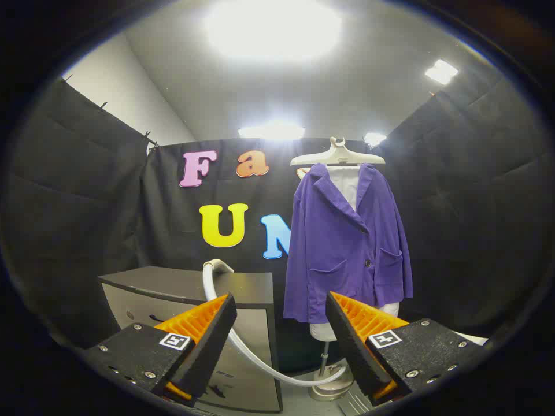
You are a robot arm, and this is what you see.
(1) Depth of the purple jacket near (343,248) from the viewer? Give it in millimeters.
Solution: 542 millimeters
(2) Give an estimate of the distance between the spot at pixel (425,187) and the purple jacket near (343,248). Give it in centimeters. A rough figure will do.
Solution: 75 centimeters
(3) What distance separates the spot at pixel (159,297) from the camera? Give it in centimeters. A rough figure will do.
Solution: 32 centimeters
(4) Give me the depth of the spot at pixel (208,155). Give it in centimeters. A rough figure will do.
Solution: 129 centimeters
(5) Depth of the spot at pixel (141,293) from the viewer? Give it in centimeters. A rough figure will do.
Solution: 32 centimeters
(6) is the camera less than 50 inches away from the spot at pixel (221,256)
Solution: Yes
